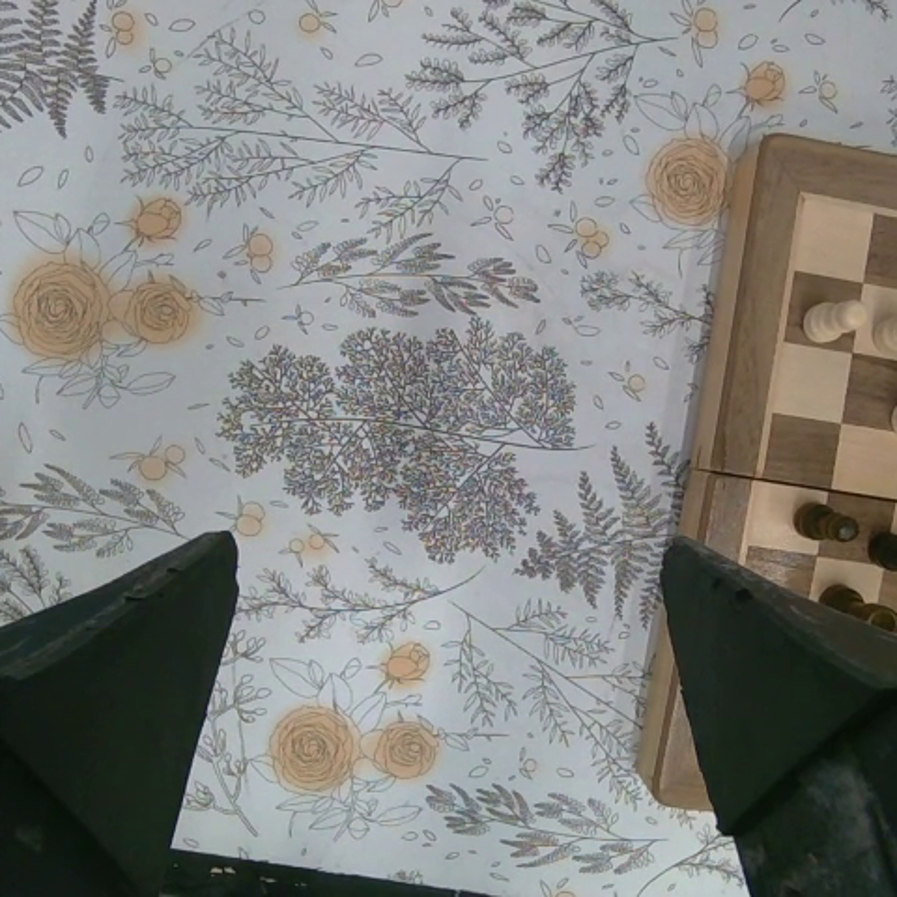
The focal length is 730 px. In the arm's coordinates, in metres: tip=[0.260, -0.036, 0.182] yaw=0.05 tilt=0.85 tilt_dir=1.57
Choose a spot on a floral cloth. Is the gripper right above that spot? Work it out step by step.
Floral cloth: at (333, 281)
Going straight down, the gripper lands at: (423, 494)
Error right in the picture ~ -0.041 m
Error up in the picture ~ 0.092 m
Picture right, in the arm's axes = (cos(yaw), sin(yaw)) = (cos(0.05), sin(0.05)) = (0.999, 0.050)
Picture up, in the arm's axes = (-sin(yaw), cos(yaw)) = (-0.050, 0.999)
Move = error right * picture right + error up * picture up = -0.041 * (0.999, 0.050) + 0.092 * (-0.050, 0.999) = (-0.046, 0.090) m
Target = tip + move = (0.260, -0.036) + (-0.046, 0.090) = (0.214, 0.054) m
Distance to move = sqrt((-0.046)**2 + 0.090**2) = 0.101 m
Lined up (within 0.02 m)? 0.101 >= 0.02, so no
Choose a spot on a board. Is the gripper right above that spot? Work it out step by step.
Board: at (832, 223)
Going straight down, the gripper lands at: (423, 494)
Error right in the picture ~ 0.168 m
Error up in the picture ~ 0.118 m
Picture right, in the arm's axes = (cos(yaw), sin(yaw)) = (cos(0.05), sin(0.05)) = (0.999, 0.050)
Picture up, in the arm's axes = (-sin(yaw), cos(yaw)) = (-0.050, 0.999)
Move = error right * picture right + error up * picture up = 0.168 * (0.999, 0.050) + 0.118 * (-0.050, 0.999) = (0.162, 0.126) m
Target = tip + move = (0.260, -0.036) + (0.162, 0.126) = (0.422, 0.090) m
Distance to move = sqrt(0.162**2 + 0.126**2) = 0.205 m
Lined up (within 0.02 m)? 0.205 >= 0.02, so no
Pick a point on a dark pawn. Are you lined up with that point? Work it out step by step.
Dark pawn: at (815, 522)
Going straight down, the gripper lands at: (423, 494)
Error right in the picture ~ 0.160 m
Error up in the picture ~ -0.007 m
Picture right, in the arm's axes = (cos(yaw), sin(yaw)) = (cos(0.05), sin(0.05)) = (0.999, 0.050)
Picture up, in the arm's axes = (-sin(yaw), cos(yaw)) = (-0.050, 0.999)
Move = error right * picture right + error up * picture up = 0.160 * (0.999, 0.050) + (-0.007) * (-0.050, 0.999) = (0.160, 0.001) m
Target = tip + move = (0.260, -0.036) + (0.160, 0.001) = (0.420, -0.035) m
Distance to move = sqrt(0.160**2 + 0.001**2) = 0.160 m
Lined up (within 0.02 m)? 0.160 >= 0.02, so no
